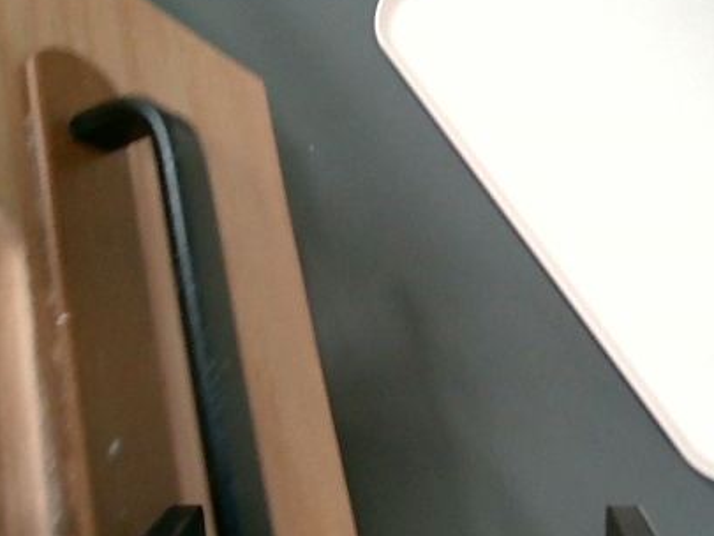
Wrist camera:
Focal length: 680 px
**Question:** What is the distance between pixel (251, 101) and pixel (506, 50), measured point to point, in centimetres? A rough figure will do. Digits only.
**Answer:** 16

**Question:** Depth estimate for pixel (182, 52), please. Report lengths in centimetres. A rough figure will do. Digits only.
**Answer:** 32

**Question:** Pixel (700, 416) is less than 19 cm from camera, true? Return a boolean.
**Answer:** false

